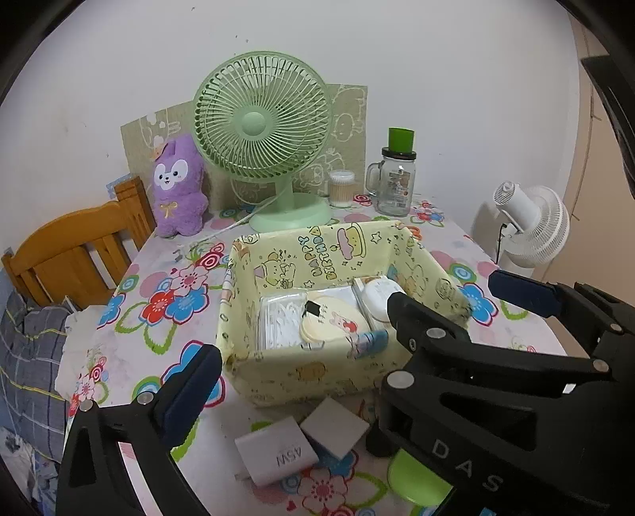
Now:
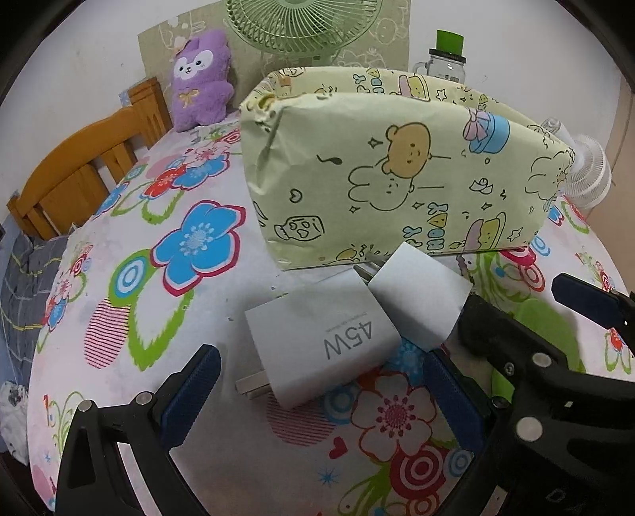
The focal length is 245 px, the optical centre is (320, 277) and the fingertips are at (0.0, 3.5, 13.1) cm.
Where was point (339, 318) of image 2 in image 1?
[284, 445]
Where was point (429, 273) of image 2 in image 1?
[339, 418]
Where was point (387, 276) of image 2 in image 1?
[312, 421]
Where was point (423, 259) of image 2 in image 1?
[336, 409]
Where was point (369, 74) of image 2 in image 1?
[312, 233]
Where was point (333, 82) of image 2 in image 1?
[283, 245]
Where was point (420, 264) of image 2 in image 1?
[333, 412]
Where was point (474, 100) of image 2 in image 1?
[404, 240]
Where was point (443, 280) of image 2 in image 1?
[347, 422]
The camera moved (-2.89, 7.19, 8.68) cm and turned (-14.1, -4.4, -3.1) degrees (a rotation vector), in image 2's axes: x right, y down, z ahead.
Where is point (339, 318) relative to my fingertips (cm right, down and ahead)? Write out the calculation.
In image 1: (284, 445)
Lens distortion: too large to triangulate
Estimated depth: about 10.0 cm
Right of the camera = (x - centre x) * depth / focal length = (339 - 320) * 10.0 / 245 = 0.8 cm
Down from the camera = (y - centre y) * depth / focal length = (318 - 277) * 10.0 / 245 = 1.7 cm
Offset = (right, down, depth) - fingertips = (0.8, 1.7, 10.0) - (0.0, 3.5, 13.1) = (0.8, -1.8, -3.1) cm
Between the fingers? no
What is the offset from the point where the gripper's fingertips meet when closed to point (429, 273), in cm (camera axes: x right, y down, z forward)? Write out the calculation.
In image 1: (339, 418)
Lens distortion: significant, but it mostly cancels in the depth
With the camera's turn undone = (339, 418) rotated by (14.1, 4.4, 3.1) degrees = (350, 348)
Disparity in x = 350 - 429 = -79 px
Pixels from centre = 350 - 320 = 30 px
Depth = (focal length * move right - pixels from centre * move ahead) / disparity = (245 * (-2.89) - 30 * 8.68) / (-79) = (-708.05 - 260.4) / (-79) = -968.45 / (-79) = 12.3 cm
Right of the camera: about 5.9 cm
Down from the camera: about -0.2 cm
Offset = (right, down, depth) - fingertips = (5.9, -0.2, 12.3) - (0.0, 3.5, 13.1) = (5.9, -3.7, -0.8) cm
Between the fingers? no
